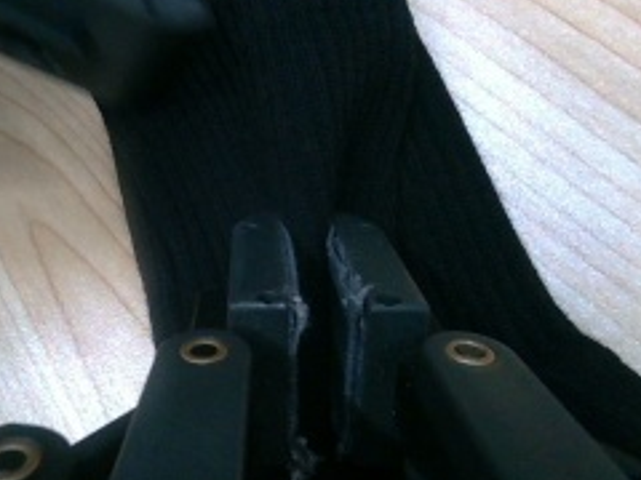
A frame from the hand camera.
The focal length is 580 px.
[request] Can you tell how far the spot at pixel x=476, y=108 is from the camera? Answer in millimetres. Just the number.
[reply] 124
[request] Can you tell how far the spot at pixel x=185, y=22 is from the camera? Answer in millimetres. Just the number.
[reply] 96
[request] Can you tell how far the spot at pixel x=610, y=244 is from the camera? Answer in millimetres. Just the number.
[reply] 115
[request] Can you tell how far the spot at pixel x=70, y=124 is from the camera? Answer in millimetres. Just the number.
[reply] 138
[request] Can you tell how far the spot at pixel x=134, y=166 is from the camera? Answer in millimetres. Just the number.
[reply] 112
